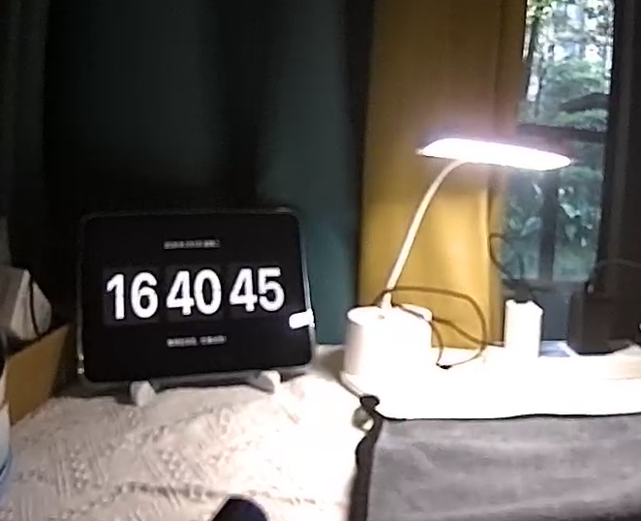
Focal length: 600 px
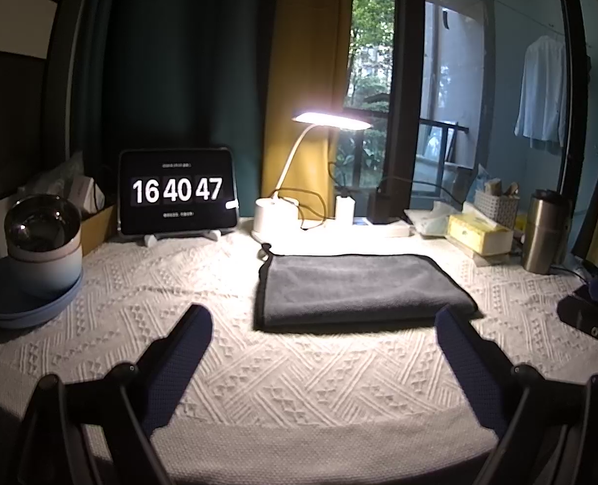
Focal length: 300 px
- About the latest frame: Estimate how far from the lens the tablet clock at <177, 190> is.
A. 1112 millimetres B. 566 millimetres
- B
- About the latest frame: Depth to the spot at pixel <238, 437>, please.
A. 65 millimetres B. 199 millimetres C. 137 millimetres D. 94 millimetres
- B
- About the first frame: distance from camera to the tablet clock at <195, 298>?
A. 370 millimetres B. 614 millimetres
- B
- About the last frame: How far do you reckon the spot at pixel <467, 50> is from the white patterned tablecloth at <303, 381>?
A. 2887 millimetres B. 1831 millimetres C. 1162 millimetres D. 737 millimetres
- A
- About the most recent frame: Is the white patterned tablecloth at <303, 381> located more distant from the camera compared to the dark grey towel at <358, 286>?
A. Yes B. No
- B
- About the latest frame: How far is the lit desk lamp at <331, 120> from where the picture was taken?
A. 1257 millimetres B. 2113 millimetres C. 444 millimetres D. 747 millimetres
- C
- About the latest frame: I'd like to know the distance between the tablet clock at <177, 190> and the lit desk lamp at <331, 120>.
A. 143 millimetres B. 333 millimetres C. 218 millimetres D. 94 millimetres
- B
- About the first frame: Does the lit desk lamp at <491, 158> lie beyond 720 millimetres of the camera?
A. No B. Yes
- A
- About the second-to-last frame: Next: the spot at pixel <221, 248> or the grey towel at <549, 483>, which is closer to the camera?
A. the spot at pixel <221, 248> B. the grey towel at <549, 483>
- B
